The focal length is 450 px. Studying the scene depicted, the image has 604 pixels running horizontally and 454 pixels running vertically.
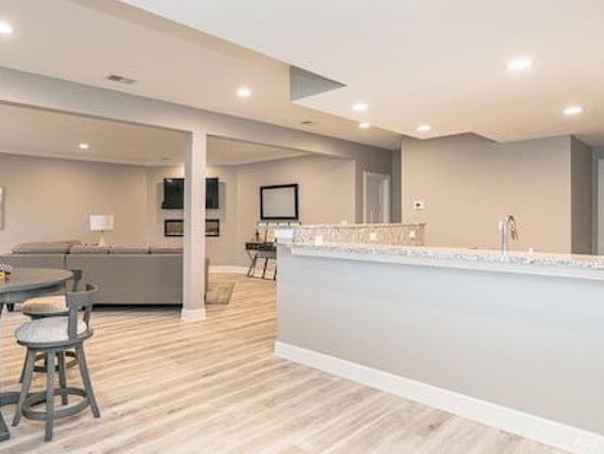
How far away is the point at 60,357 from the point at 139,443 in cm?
94

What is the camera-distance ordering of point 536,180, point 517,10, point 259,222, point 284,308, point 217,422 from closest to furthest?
1. point 517,10
2. point 217,422
3. point 284,308
4. point 536,180
5. point 259,222

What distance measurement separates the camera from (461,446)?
257 centimetres

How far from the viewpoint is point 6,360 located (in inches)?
140

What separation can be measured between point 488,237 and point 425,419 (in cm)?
398

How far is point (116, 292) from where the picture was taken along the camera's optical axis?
5.62 m

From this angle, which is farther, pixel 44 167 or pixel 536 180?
pixel 44 167

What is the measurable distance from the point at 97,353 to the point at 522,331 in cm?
329

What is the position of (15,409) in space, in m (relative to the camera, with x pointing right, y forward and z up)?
(-1.85, 2.70, -1.18)

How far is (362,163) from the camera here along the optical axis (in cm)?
830

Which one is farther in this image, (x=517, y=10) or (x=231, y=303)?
(x=231, y=303)

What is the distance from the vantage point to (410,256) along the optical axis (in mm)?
3143

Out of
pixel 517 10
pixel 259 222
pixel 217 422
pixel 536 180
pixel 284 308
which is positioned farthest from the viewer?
pixel 259 222

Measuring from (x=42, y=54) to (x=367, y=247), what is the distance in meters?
2.94

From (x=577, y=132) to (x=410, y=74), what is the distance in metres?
3.39

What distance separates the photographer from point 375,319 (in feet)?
11.1

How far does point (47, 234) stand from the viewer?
7943 millimetres

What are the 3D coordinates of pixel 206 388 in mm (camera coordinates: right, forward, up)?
(-696, 3178, -1155)

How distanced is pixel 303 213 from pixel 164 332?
480cm

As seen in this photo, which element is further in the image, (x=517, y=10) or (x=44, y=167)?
(x=44, y=167)

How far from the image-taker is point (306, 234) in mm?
3907

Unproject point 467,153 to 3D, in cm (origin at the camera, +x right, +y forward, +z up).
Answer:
(222, 644, 102)

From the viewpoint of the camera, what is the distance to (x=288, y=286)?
396 cm
